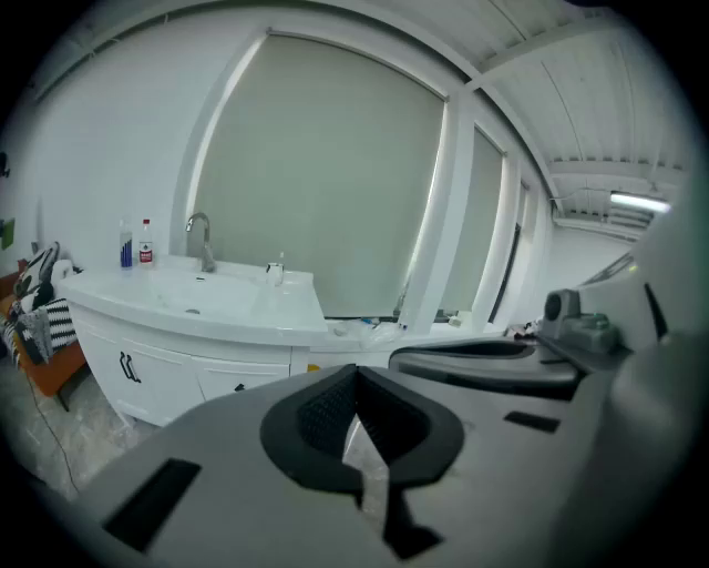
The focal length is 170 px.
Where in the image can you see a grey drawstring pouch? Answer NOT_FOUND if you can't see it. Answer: NOT_FOUND
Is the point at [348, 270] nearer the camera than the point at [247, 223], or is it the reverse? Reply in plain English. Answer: The point at [247, 223], by the look of it.
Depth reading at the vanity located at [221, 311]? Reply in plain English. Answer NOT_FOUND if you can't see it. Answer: Somewhere near 59.7 cm.
